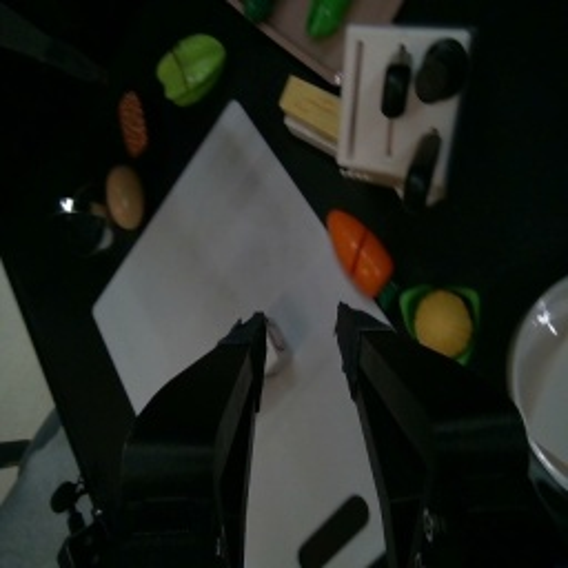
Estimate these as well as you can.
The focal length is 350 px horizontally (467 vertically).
Q: In this image, is the point at (154, 32) over 300 mm away from the camera? Write 1 for yes and 0 for no.
A: 1
Q: Compared with the point at (455, 420), is the point at (447, 254) farther from the camera? Write 1 for yes and 0 for no.
A: 1
Q: Which is farther from the spot the photo was taken from, the point at (285, 21) or the point at (475, 289)?
A: The point at (285, 21)
